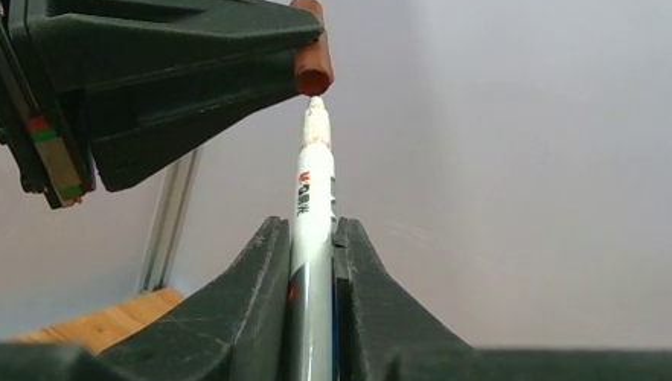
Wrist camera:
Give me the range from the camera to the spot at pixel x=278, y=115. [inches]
33.7 in or so.
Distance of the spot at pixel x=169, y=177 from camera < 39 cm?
No.
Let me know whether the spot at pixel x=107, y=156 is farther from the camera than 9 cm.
Yes.
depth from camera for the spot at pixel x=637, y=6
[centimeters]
That's 63.5 cm.
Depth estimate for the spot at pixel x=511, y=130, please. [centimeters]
The spot at pixel x=511, y=130 sits about 71.4 cm away.
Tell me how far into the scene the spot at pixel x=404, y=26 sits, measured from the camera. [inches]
Maybe 30.0 in.
